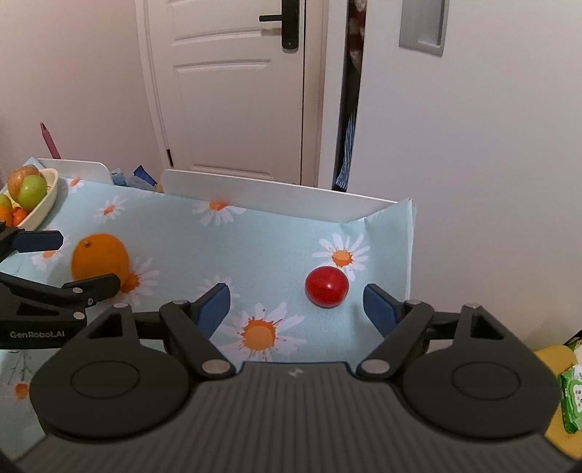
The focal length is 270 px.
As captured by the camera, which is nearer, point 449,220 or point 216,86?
point 449,220

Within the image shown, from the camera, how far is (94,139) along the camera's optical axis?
913 mm

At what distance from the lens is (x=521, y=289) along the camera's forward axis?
1.241ft

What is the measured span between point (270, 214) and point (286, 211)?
18 millimetres

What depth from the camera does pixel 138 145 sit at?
121.6 cm

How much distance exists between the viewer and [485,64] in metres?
0.187

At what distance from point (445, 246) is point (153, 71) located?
141.4cm

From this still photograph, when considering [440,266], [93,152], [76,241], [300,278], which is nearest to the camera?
[300,278]

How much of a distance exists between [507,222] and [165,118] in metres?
1.468

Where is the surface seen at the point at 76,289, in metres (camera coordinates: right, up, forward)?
(-0.135, -0.040, 0.125)

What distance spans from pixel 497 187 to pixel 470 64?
160 millimetres

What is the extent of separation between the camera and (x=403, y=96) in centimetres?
24.1

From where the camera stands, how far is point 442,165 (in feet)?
0.912

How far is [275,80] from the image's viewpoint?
1.002 metres

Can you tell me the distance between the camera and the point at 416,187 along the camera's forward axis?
30.7 cm

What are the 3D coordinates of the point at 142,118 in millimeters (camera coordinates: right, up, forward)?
(-793, 557, 1181)

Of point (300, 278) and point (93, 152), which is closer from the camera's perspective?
point (300, 278)

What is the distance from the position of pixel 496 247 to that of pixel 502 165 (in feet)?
0.478

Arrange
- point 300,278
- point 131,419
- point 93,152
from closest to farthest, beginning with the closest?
point 131,419
point 300,278
point 93,152

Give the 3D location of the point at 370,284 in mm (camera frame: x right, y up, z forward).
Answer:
(40, -31, 135)

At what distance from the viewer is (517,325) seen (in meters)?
0.457

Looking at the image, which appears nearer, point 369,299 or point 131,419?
point 131,419
